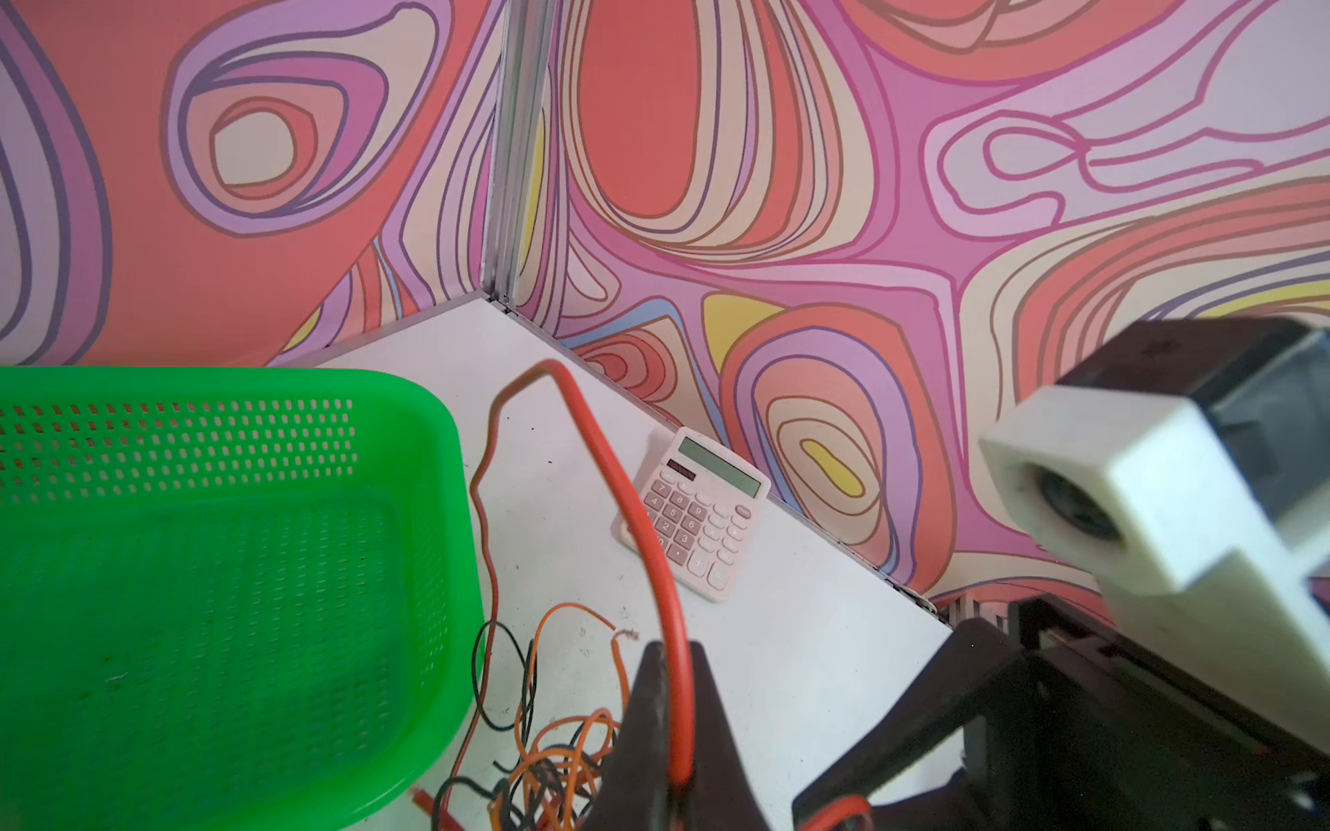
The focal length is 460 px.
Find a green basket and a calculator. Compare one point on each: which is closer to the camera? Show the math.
Green basket: at (242, 584), depth ~ 31.7 cm
Calculator: at (704, 494), depth ~ 49.3 cm
Comparison: 31.7 < 49.3
Closer: green basket
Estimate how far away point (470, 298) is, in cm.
64.1
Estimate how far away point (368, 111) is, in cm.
42.7
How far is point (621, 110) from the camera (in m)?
0.503
